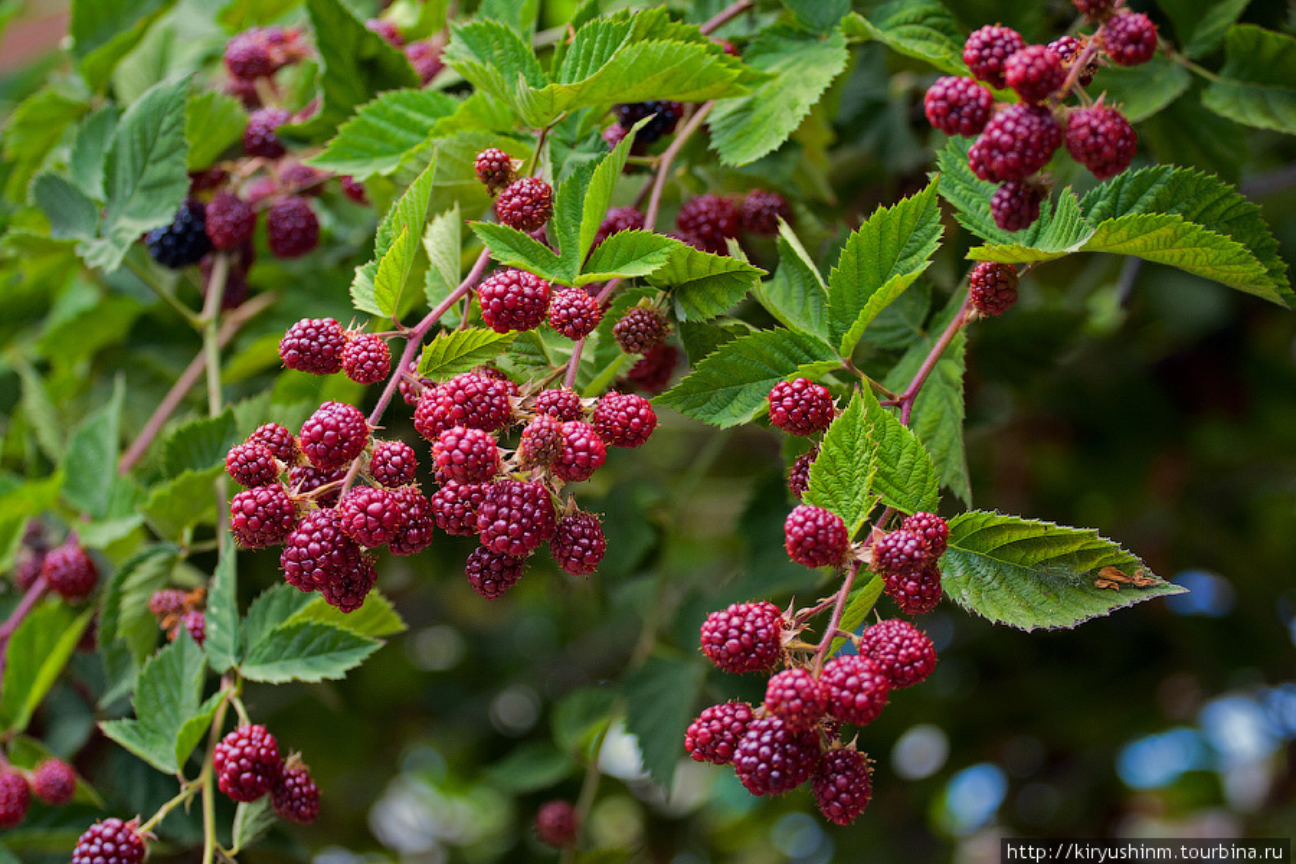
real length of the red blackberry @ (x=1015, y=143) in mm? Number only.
20
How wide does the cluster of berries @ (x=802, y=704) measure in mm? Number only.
53
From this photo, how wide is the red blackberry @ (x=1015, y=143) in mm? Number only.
15
